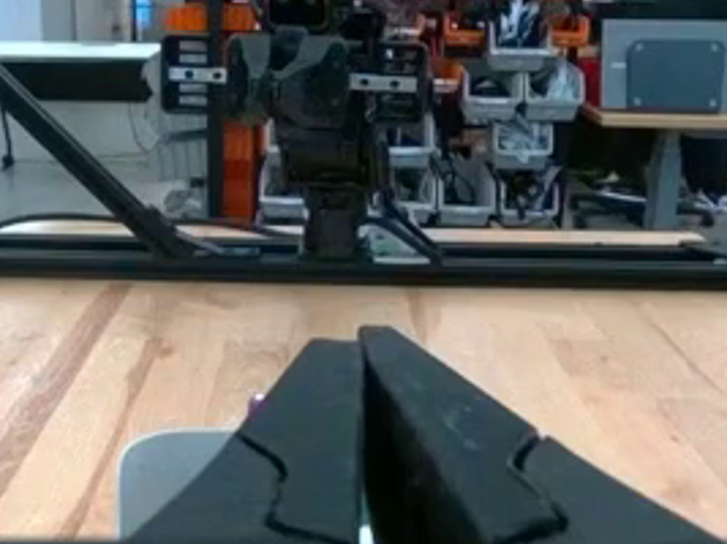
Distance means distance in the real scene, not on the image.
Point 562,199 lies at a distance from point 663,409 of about 1.89 meters.
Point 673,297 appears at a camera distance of 0.78 meters.
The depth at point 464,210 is 2.32 meters.
